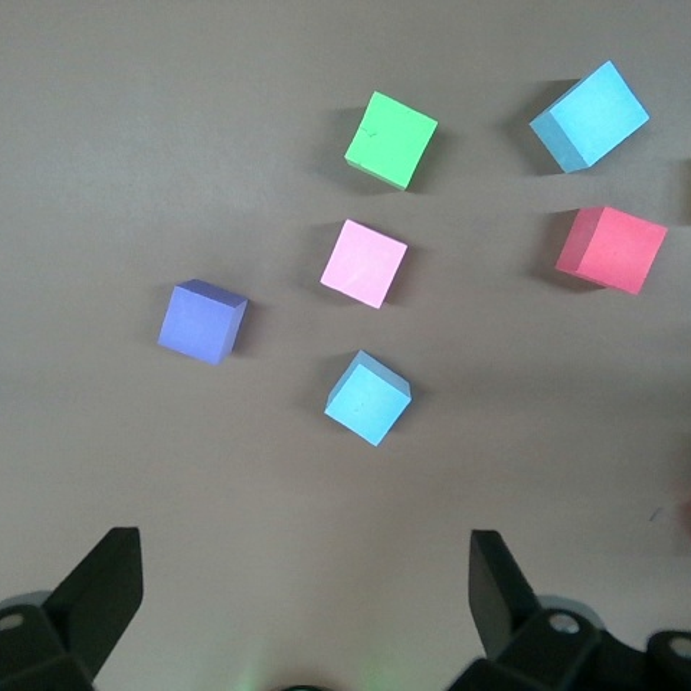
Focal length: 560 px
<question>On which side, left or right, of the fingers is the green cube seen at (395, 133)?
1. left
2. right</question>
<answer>2.</answer>
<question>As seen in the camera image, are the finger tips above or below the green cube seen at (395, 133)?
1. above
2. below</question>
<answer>2.</answer>
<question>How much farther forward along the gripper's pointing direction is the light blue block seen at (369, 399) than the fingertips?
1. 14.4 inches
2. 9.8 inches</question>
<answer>1.</answer>
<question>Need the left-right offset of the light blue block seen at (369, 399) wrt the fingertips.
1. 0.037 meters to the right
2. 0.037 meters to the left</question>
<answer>1.</answer>
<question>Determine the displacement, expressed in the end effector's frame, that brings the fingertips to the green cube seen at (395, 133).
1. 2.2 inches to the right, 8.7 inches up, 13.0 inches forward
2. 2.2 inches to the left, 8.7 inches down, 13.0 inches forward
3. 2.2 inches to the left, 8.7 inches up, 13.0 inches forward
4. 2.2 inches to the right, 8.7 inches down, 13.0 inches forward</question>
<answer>1.</answer>
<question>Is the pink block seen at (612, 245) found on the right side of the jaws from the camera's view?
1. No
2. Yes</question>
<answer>2.</answer>
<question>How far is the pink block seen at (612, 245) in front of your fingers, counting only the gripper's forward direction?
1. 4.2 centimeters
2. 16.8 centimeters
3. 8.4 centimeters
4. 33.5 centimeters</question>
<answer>4.</answer>
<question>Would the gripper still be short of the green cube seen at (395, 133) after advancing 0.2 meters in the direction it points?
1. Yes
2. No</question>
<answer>1.</answer>
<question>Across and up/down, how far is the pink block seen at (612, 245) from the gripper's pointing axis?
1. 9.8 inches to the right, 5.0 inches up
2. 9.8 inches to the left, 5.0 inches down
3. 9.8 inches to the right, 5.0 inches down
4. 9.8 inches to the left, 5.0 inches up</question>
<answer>1.</answer>
